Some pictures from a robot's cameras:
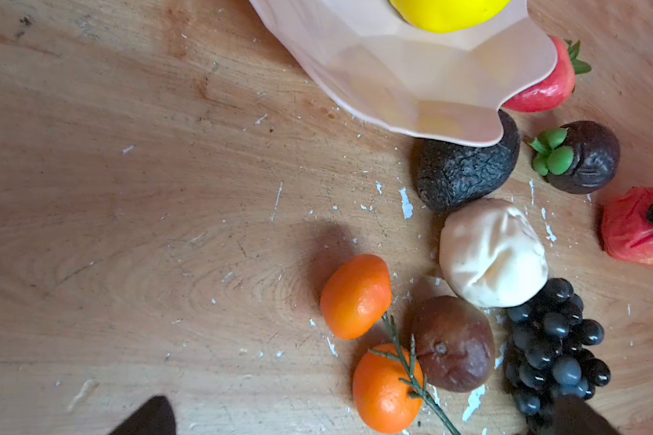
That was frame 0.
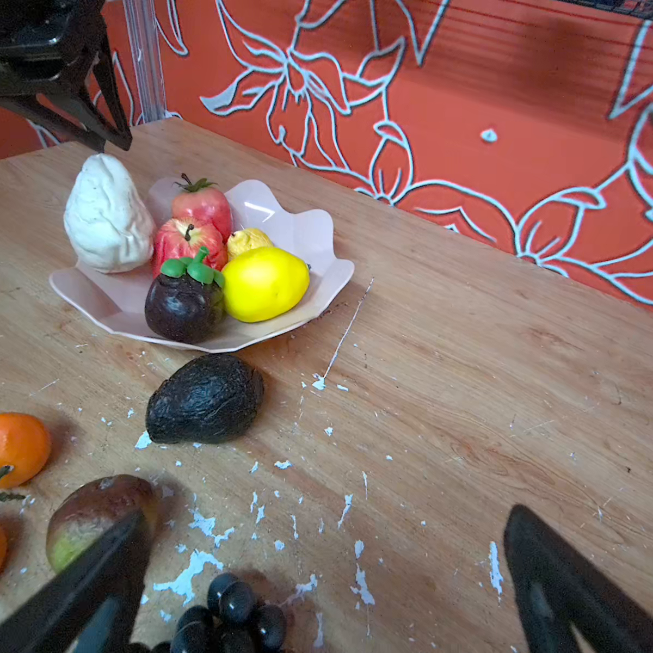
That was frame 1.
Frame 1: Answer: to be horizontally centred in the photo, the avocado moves right.
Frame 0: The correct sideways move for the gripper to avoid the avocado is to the left.
